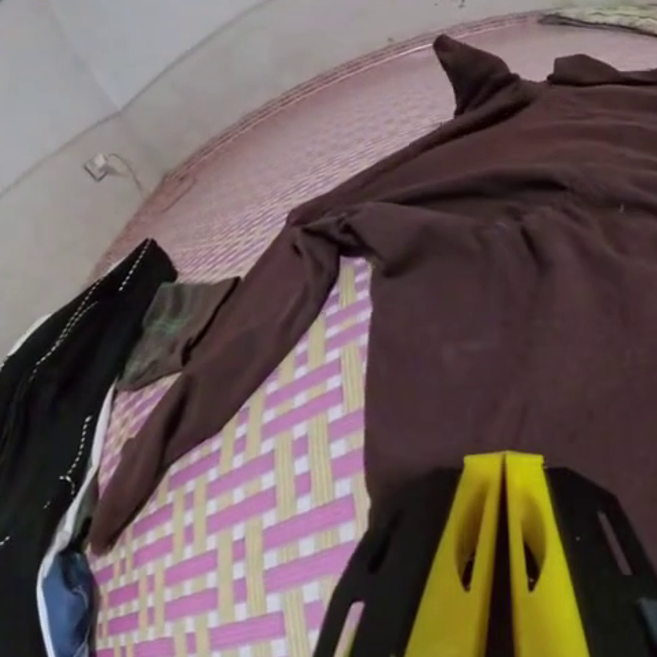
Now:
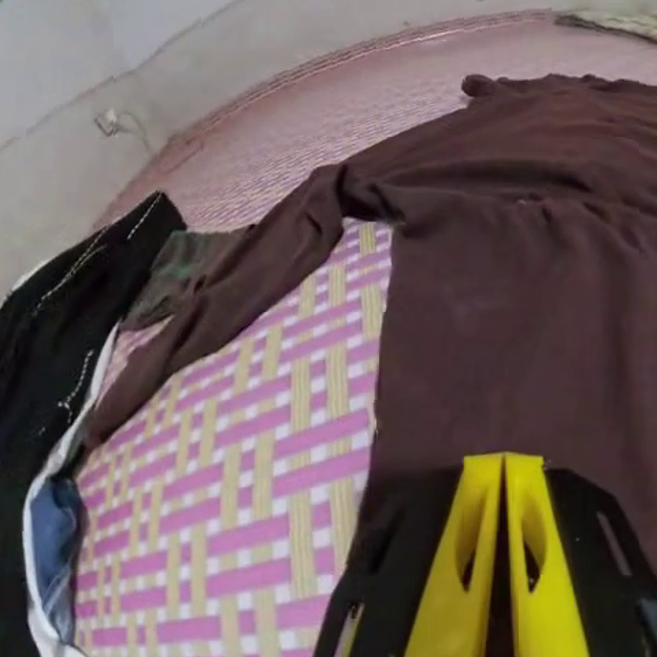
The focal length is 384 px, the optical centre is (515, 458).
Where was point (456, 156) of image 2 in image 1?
[437, 179]
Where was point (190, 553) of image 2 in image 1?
[196, 643]
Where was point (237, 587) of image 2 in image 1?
out of view
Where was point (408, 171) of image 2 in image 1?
[387, 202]
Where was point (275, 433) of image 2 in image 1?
[263, 519]
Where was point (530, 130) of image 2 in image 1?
[516, 140]
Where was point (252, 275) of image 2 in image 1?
[231, 337]
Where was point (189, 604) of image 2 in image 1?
out of view
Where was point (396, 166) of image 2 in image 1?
[375, 196]
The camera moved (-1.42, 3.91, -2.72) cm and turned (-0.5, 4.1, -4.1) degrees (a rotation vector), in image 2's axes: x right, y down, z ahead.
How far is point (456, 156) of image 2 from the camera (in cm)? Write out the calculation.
Match in image 1: (437, 179)
Lens distortion: too large to triangulate
Depth ≈ 31.9 cm
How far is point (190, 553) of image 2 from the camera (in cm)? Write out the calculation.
Match in image 1: (196, 643)
Lens distortion: too large to triangulate
Depth ≈ 18.8 cm
